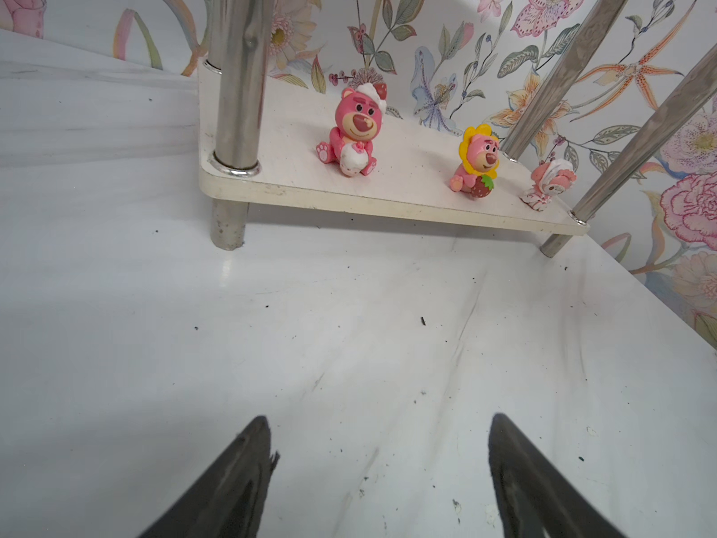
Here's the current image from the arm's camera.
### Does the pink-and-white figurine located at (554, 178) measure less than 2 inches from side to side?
Yes.

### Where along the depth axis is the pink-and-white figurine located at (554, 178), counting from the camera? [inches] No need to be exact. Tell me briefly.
Its depth is about 14 inches.

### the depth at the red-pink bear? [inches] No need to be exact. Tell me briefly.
About 9 inches from the camera.

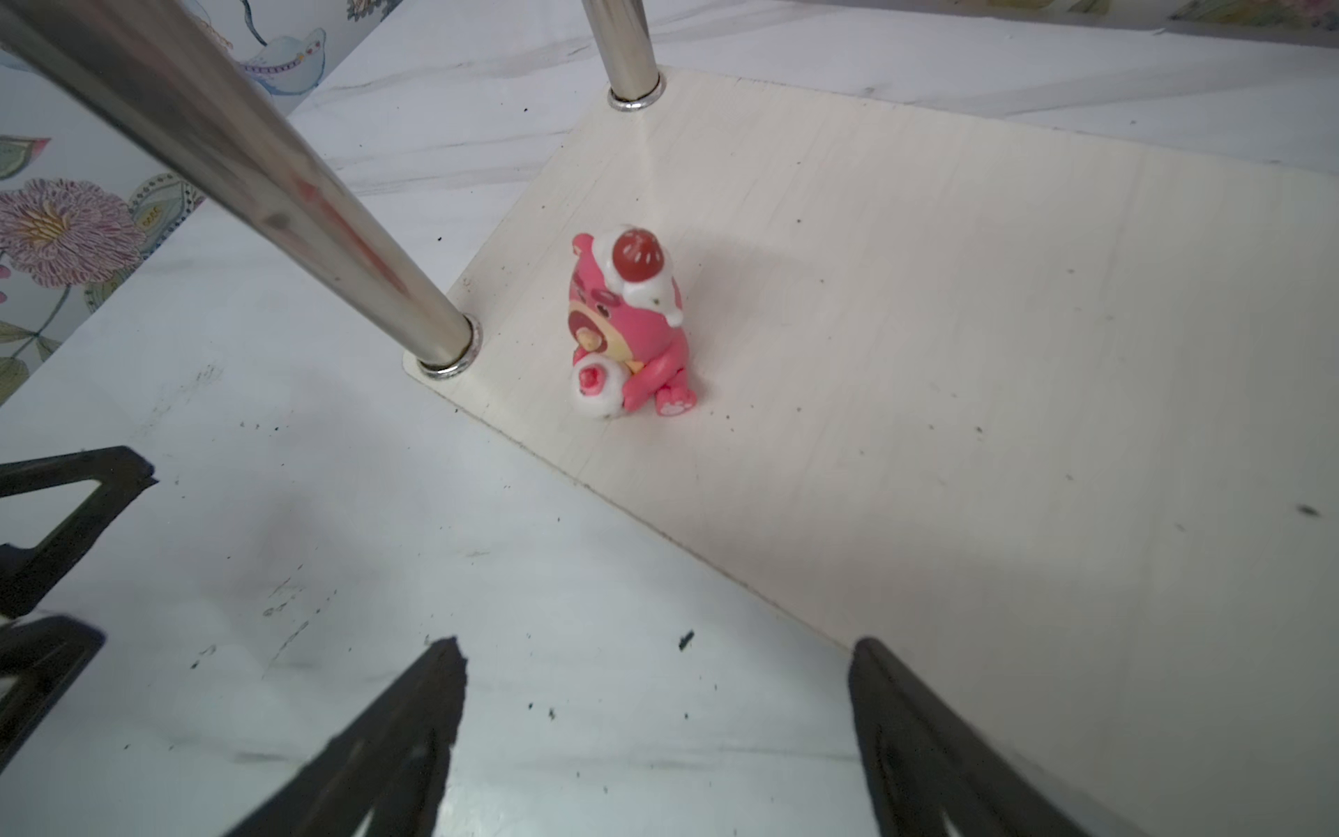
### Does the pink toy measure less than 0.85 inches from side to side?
No.

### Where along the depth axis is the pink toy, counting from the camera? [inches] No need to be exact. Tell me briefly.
Its depth is about 5 inches.

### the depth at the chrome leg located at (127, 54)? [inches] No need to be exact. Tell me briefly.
About 4 inches from the camera.

